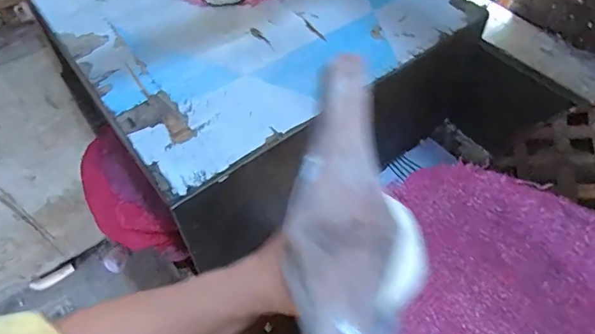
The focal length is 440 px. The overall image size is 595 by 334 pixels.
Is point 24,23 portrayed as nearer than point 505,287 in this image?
No

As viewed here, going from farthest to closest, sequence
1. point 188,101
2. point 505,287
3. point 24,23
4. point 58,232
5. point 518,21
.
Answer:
point 58,232 → point 24,23 → point 518,21 → point 188,101 → point 505,287

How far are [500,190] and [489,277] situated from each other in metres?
0.101

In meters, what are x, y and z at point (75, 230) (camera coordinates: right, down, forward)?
(-0.700, 0.198, 1.368)

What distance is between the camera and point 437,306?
42.7 cm

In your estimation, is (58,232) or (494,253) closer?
(494,253)

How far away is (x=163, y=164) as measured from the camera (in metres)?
0.480

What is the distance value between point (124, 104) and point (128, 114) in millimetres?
20

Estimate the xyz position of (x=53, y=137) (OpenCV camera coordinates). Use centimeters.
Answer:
(-62.6, -7.7, 109.6)

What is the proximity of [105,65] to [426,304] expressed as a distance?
1.583 ft

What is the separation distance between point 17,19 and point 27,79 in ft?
0.508

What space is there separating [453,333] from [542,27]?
66.5 centimetres

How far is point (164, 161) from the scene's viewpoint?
0.482 metres

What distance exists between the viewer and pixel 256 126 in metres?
0.514

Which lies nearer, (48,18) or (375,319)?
(375,319)

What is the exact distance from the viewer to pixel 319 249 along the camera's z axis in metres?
0.259

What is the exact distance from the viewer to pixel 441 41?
0.599 meters

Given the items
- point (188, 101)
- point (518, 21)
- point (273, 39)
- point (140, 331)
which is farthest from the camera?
point (518, 21)

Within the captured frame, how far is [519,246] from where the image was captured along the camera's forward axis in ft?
1.519

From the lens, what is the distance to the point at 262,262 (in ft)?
1.007

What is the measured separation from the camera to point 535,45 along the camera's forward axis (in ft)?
2.603

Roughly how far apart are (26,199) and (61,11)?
73.7cm

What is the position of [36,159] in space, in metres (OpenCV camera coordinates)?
(-0.678, -0.021, 1.113)
